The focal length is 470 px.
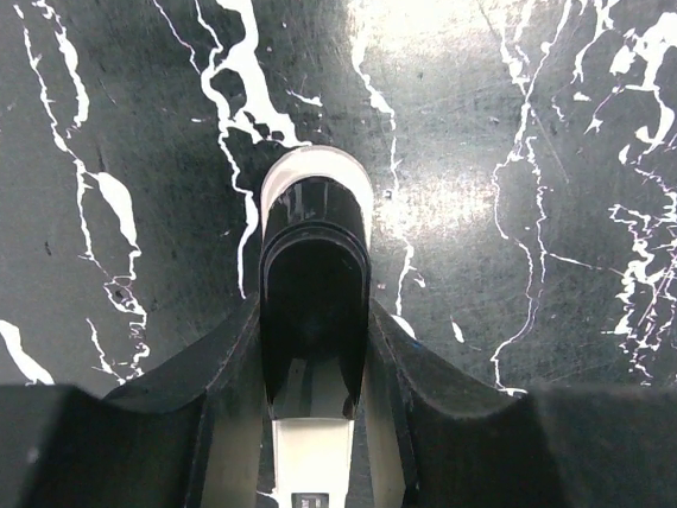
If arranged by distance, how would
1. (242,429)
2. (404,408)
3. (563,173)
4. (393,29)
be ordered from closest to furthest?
(404,408), (242,429), (393,29), (563,173)

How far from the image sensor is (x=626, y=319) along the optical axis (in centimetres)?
18.9

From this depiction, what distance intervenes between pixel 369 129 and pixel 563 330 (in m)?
0.113

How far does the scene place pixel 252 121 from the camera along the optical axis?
0.482 feet

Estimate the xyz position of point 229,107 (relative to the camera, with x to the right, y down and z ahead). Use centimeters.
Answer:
(-3.4, -4.6, 14.5)

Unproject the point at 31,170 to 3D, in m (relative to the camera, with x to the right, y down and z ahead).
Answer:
(-0.101, -0.027, 0.147)

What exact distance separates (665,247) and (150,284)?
0.192m

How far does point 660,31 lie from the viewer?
146mm

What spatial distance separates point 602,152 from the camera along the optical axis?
160 mm

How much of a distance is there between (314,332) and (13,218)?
11.4cm

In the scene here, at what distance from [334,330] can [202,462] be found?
0.060m

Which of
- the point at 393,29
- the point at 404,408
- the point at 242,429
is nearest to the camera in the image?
the point at 404,408

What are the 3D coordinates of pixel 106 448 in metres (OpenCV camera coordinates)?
(-0.022, 0.019, 0.043)

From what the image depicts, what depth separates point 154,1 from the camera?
0.430 feet

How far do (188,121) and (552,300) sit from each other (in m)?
0.148

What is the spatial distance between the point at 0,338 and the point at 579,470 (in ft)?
0.658

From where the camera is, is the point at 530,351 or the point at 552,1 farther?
the point at 530,351

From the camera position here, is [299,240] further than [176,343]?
No

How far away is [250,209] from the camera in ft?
0.519

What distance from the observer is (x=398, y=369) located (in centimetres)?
8.8

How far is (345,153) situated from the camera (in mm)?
151

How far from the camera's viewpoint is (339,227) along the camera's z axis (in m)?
0.121

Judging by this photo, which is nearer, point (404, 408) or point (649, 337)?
point (404, 408)
